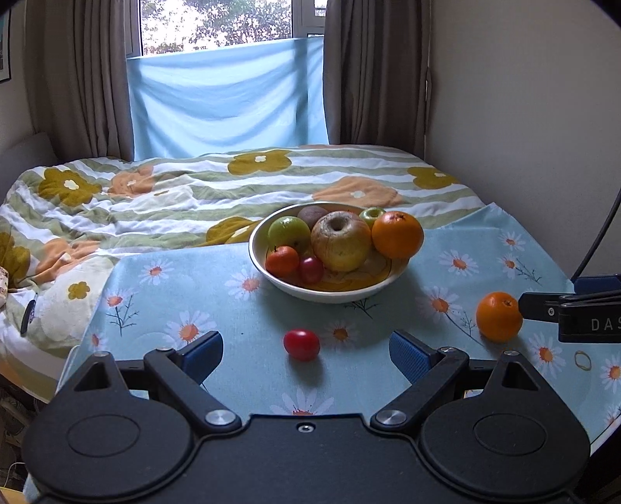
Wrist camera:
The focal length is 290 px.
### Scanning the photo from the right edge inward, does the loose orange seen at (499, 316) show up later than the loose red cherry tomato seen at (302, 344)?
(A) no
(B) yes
A

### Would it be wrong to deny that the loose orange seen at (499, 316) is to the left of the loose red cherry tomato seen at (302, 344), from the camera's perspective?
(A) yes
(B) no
B

